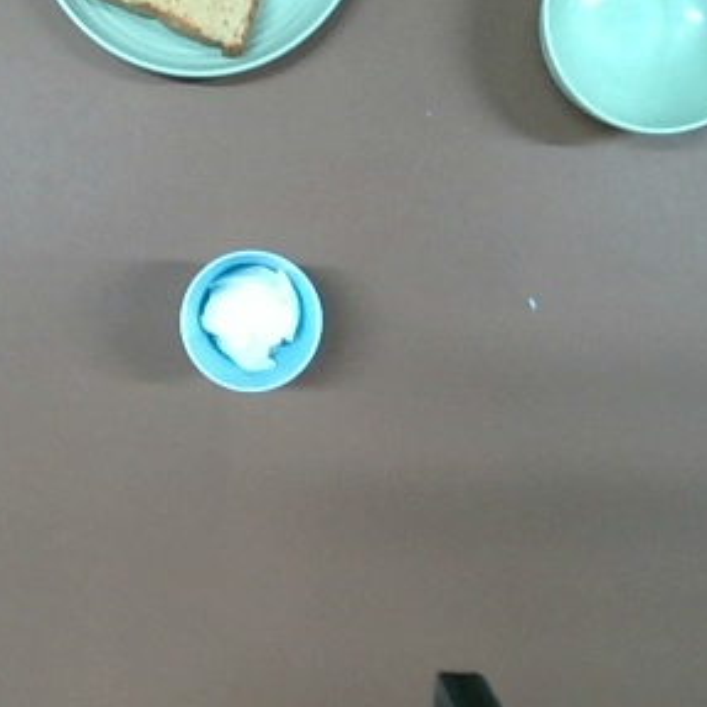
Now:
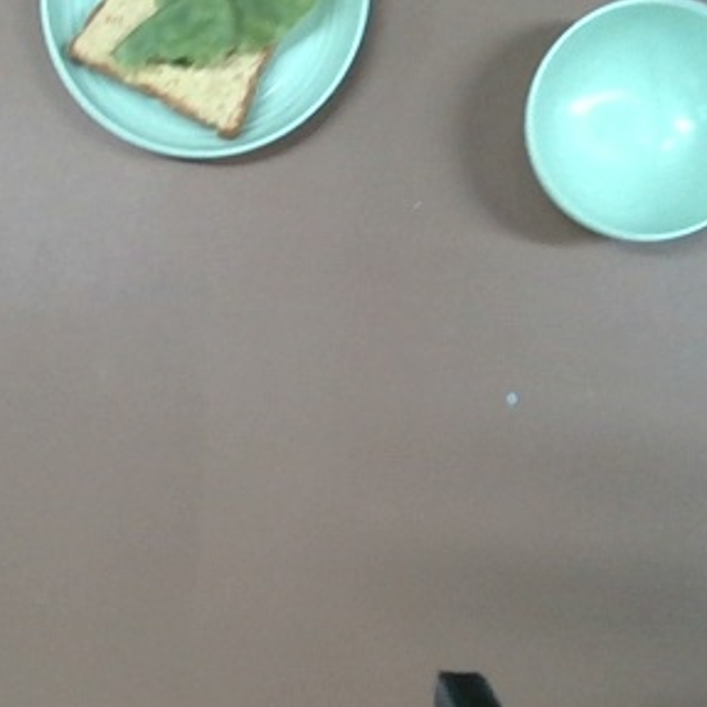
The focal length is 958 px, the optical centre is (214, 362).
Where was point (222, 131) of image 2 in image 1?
[228, 49]
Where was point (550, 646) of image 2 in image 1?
[583, 544]
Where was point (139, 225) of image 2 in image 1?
[146, 152]
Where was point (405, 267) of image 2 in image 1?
[421, 178]
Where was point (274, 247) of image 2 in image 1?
[287, 166]
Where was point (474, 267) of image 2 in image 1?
[490, 173]
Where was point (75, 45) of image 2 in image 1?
out of view
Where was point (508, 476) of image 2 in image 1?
[535, 381]
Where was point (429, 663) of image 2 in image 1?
[467, 572]
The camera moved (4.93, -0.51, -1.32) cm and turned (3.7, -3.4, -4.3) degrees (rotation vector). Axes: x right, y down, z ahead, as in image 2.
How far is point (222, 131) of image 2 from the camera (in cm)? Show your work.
In image 1: (228, 49)
Lens distortion: small
With the camera's turn undone = (228, 49) rotated by (-3.7, 3.4, 4.3) degrees = (305, 119)
Shift in x = 305 - 222 = 83 px
Pixels from centre = 305 - 214 = 91 px
Depth = (focal length * move right - pixels from centre * move ahead) / shift = (958 * 4.93 - 91 * (-1.32)) / 83 = (4722.94 - (-120.12)) / 83 = 4843.06 / 83 = 58.4 cm
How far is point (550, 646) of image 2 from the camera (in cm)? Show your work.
In image 1: (583, 544)
Lens distortion: small
With the camera's turn undone = (583, 544) rotated by (-3.7, 3.4, 4.3) degrees = (638, 645)
Shift in x = 638 - 550 = 88 px
Pixels from centre = 638 - 214 = 424 px
Depth = (focal length * move right - pixels from centre * move ahead) / shift = (958 * 4.93 - 424 * (-1.32)) / 88 = (4722.94 - (-559.68)) / 88 = 5282.62 / 88 = 60.0 cm
